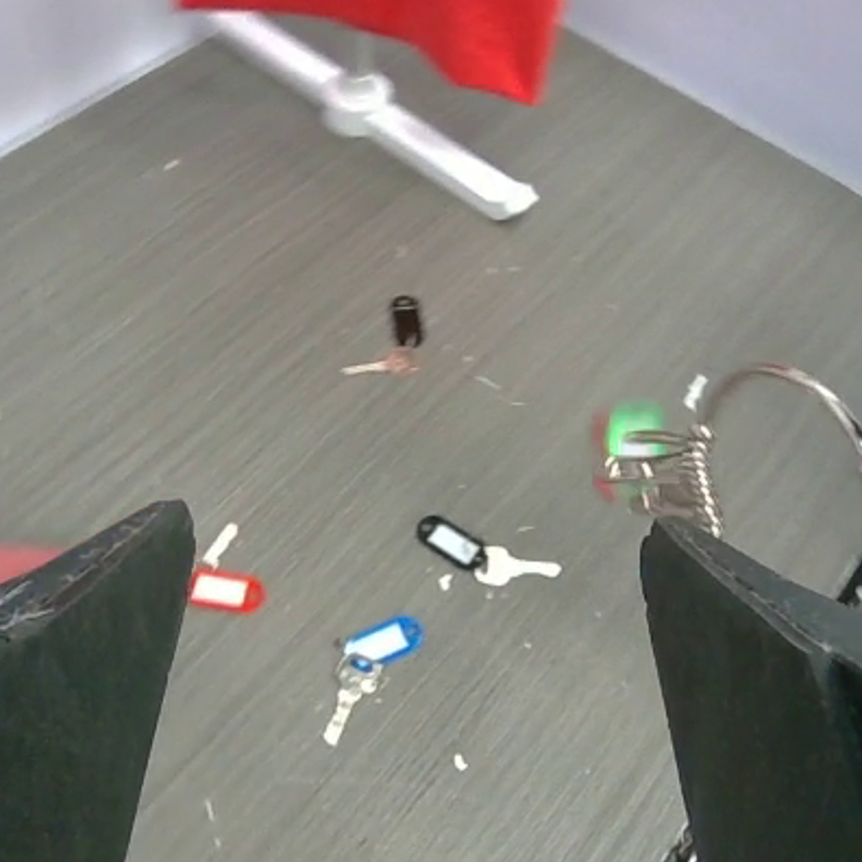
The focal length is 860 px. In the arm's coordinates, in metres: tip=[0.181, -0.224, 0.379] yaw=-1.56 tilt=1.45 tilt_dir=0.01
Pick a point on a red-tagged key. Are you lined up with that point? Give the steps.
Red-tagged key: at (231, 593)
Spot straight below the gripper: (402, 819)
Gap right in the picture ≈ -0.106 m
Gap up in the picture ≈ 0.124 m
Picture right, in the arm's axes = (cos(yaw), sin(yaw)) = (cos(-1.56), sin(-1.56)) = (0.011, -1.000)
Picture up, in the arm's axes = (-sin(yaw), cos(yaw)) = (1.000, 0.011)
Move = gap right * picture right + gap up * picture up = -0.106 * (0.011, -1.000) + 0.124 * (1.000, 0.011) = (0.123, 0.107) m
Goal = tip + move = (0.181, -0.224) + (0.123, 0.107) = (0.304, -0.117) m
Length of the move = sqrt(0.123^2 + 0.107^2) = 0.163 m
Lined up (within 0.02 m)? 0.163 >= 0.02, so no
